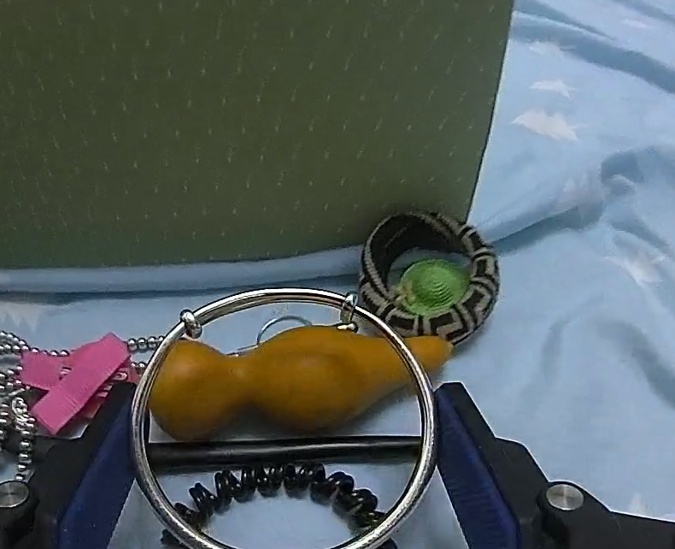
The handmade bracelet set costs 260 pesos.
1. how far away is the point @ (x=171, y=111) from the camera in this shot
(in metres)
0.15 m
2. closest to cam between the point at (x=213, y=521) and the point at (x=198, y=97)?
the point at (x=213, y=521)
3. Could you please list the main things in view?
Metal ring, orange-brown gourd-shaped object, patterned woven band, green round item, pink ribbon, beaded chain, black coil, green panel, blue fabric, gripper jaws
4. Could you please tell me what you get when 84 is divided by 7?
Dividing 84 by 7 gives 12.
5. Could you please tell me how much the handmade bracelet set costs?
260 pesos
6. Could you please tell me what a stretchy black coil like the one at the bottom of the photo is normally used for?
A stretchy coil like that is normally used for tying back hair.
7. Give an estimate of the distance between the point @ (x=171, y=111) and the point at (x=50, y=95). (in metres)
0.04 m
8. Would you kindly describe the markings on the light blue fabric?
The light blue fabric has pale, star-like shapes on it.
9. Estimate the distance from the camera to the point at (x=116, y=61). (in metres)
0.13 m
